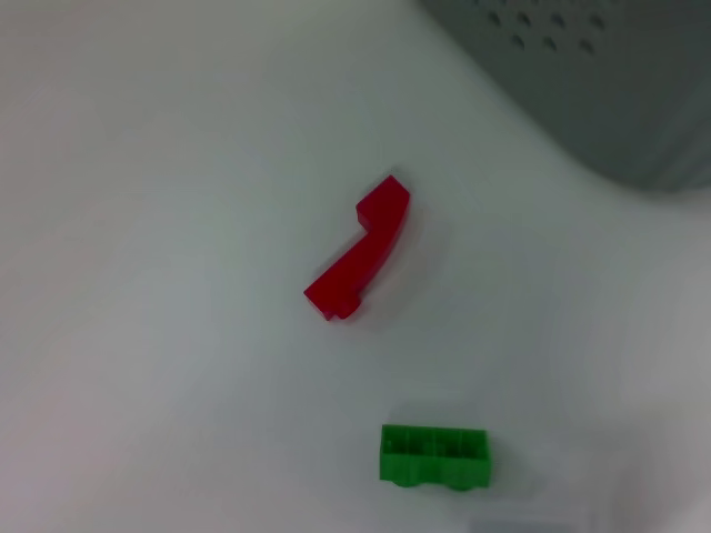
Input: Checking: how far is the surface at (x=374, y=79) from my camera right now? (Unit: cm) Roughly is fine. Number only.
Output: 24
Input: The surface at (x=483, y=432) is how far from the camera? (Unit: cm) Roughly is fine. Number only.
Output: 20
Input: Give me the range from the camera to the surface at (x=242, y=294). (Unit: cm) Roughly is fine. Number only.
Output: 22
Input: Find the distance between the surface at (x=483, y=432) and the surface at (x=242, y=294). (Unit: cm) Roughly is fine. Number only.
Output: 9
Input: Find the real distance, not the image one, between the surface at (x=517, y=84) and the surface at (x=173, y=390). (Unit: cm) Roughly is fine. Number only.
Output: 15
